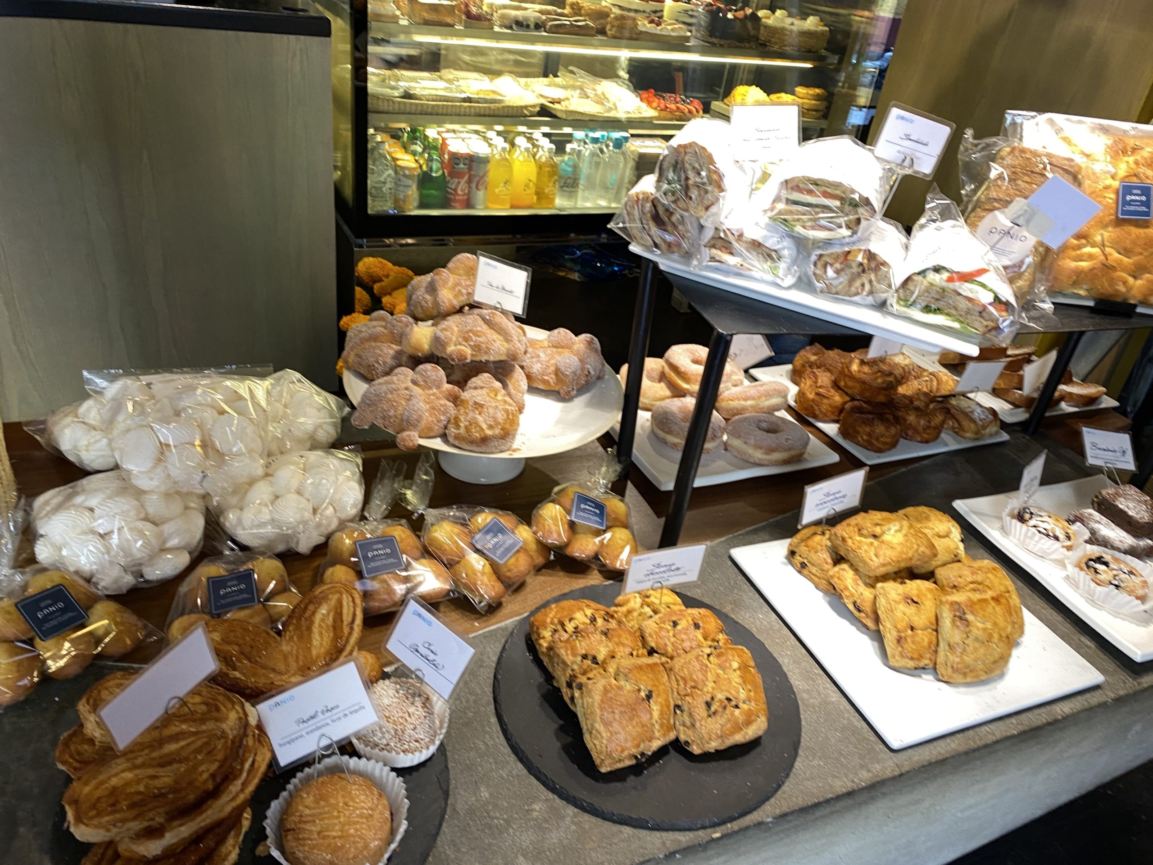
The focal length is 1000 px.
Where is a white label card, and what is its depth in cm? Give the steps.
Location: (161, 688)
Edge pixels: (111, 734), (210, 640)
Apparent size = sqrt((210 - 111)^2 + (734 - 640)^2) = 137 px
Physical size ≈ 10.1 cm
Distance = focal length * physical size / apparent size = 1000 * 10.1 / 137 = 73.7 cm
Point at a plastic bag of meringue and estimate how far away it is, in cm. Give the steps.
Location: (116, 530)
Edge pixels: (32, 526), (202, 535)
Apparent size = sqrt((202 - 32)^2 + (535 - 526)^2) = 170 px
Physical size ≈ 16.0 cm
Distance = focal length * physical size / apparent size = 1000 * 16.0 / 170 = 94.1 cm
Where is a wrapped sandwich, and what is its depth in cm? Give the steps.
Location: (952, 277)
Edge pixels: (917, 220), (996, 339)
Apparent size = sqrt((996 - 917)^2 + (339 - 220)^2) = 143 px
Physical size ≈ 14.0 cm
Distance = focal length * physical size / apparent size = 1000 * 14.0 / 143 = 97.9 cm
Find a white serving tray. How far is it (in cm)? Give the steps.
Location: (896, 688)
Edge pixels: (733, 559), (1096, 684)
Apparent size = sqrt((1096 - 733)^2 + (684 - 559)^2) = 384 px
Physical size ≈ 39.1 cm
Distance = focal length * physical size / apparent size = 1000 * 39.1 / 384 = 101.8 cm
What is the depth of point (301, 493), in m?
1.022
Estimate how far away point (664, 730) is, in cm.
87.1
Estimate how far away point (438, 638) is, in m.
0.845
